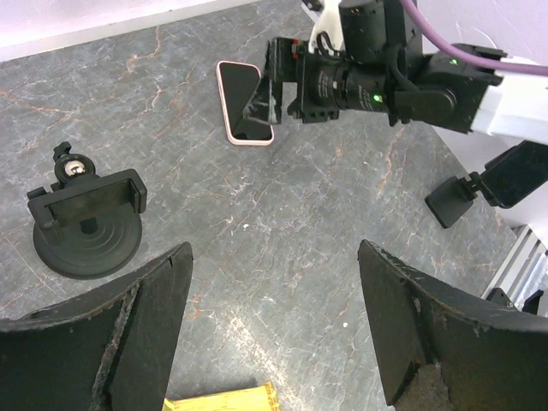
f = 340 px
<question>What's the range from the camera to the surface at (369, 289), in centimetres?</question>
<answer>Close to 13 cm.</answer>
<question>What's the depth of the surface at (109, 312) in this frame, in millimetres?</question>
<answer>80 mm.</answer>
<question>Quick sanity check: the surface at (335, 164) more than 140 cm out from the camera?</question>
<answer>nope</answer>
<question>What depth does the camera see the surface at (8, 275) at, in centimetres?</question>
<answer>About 35 cm from the camera.</answer>
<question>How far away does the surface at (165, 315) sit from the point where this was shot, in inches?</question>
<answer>The surface at (165, 315) sits about 5 in away.</answer>
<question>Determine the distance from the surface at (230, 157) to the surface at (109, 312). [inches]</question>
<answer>Around 17 in, point to point.</answer>
